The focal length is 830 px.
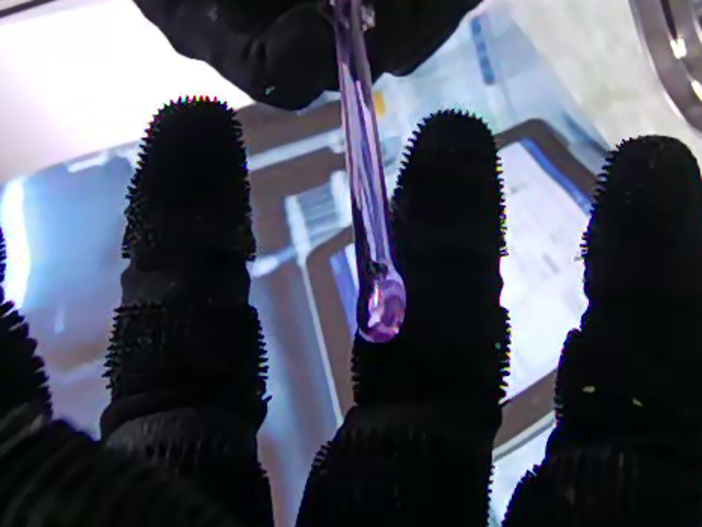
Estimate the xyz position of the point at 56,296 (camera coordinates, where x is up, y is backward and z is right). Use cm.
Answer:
(-3.6, -101.0, -35.1)

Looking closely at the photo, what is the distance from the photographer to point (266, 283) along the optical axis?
3.121ft

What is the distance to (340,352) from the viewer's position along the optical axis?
0.854m

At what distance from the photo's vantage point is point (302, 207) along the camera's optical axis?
102.9 cm

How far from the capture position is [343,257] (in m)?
0.953

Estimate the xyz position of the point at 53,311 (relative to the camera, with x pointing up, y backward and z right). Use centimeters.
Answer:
(-5.3, -99.5, -34.9)

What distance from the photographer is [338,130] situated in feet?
3.657

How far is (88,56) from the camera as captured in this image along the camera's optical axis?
2580mm

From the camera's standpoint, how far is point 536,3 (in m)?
0.866

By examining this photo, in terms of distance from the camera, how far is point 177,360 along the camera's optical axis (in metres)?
0.122

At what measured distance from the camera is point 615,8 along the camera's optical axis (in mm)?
625
